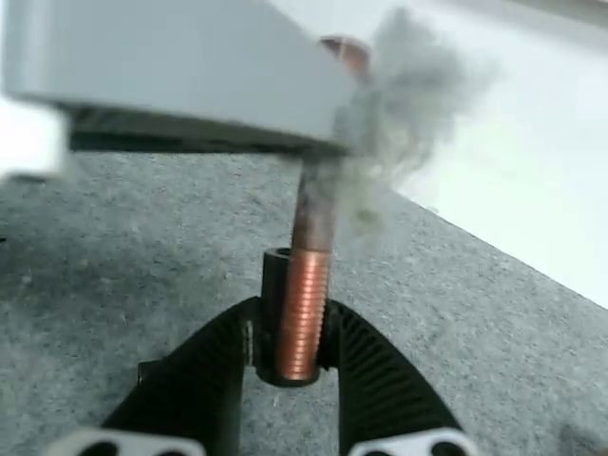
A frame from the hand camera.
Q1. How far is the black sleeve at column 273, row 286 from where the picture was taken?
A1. 12.2 centimeters

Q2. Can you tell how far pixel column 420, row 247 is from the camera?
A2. 41.8 centimeters

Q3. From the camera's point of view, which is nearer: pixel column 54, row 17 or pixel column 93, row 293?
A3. pixel column 54, row 17

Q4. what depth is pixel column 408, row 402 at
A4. 8.7 centimeters

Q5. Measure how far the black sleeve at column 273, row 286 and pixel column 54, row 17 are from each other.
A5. 8.8 centimeters

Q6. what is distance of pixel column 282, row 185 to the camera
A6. 44.9 centimeters

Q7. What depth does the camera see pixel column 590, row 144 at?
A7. 38.8 centimeters

